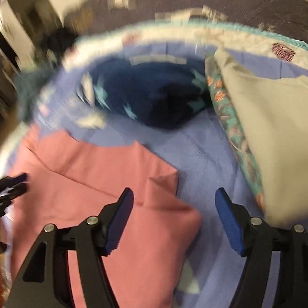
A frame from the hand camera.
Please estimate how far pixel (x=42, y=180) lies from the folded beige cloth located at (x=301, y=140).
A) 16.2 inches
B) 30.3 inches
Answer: A
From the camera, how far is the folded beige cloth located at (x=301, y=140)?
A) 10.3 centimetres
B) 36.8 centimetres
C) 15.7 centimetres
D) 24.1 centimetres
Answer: A
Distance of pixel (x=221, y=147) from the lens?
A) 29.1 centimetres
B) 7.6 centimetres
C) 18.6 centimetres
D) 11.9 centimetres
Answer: C
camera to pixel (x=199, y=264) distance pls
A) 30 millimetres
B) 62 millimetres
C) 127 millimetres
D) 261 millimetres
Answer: C
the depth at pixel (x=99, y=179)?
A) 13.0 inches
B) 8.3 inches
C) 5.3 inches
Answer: B
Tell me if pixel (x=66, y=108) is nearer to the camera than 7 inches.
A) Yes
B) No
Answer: B
